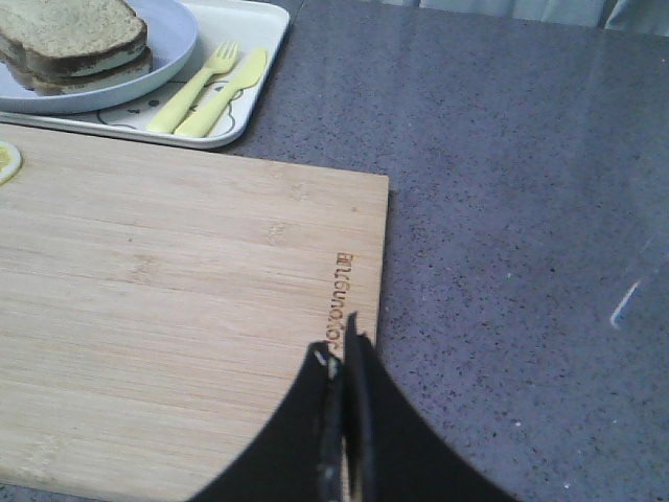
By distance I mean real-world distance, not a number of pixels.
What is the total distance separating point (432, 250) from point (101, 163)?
0.798ft

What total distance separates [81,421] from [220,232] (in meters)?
0.135

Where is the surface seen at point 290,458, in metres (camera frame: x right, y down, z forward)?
(-0.006, 0.030, 0.071)

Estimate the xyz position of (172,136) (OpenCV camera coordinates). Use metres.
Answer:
(-0.123, -0.079, 0.401)

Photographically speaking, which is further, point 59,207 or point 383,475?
point 59,207

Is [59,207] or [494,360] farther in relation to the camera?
[59,207]

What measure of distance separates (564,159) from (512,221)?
105 millimetres

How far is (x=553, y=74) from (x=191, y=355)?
479 millimetres

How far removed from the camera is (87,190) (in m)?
0.351

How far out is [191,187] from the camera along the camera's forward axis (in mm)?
361

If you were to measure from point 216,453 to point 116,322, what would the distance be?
0.094m

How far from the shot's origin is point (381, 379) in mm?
93

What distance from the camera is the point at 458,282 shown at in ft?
1.115

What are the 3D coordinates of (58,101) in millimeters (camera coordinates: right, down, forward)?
(-211, -106, 402)

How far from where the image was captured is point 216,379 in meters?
0.263

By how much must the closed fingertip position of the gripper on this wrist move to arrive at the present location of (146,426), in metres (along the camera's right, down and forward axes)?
(-0.090, 0.056, 0.128)

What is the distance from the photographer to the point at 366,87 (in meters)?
0.506

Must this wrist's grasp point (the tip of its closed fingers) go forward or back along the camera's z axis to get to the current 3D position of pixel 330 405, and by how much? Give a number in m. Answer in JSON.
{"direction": "back", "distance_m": 0.030}

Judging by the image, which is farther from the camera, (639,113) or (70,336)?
(639,113)

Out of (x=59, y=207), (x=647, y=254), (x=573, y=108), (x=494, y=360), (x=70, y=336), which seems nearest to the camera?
(x=70, y=336)

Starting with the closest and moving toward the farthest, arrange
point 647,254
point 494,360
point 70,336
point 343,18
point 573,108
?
point 70,336
point 494,360
point 647,254
point 573,108
point 343,18

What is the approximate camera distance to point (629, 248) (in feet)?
1.230

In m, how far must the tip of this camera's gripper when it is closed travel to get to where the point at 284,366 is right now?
0.160

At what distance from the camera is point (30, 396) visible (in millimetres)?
250

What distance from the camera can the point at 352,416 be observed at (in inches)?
3.44

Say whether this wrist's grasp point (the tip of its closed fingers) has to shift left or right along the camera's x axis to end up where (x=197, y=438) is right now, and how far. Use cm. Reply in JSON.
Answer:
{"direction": "left", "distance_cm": 6.5}

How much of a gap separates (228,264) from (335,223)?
77 mm
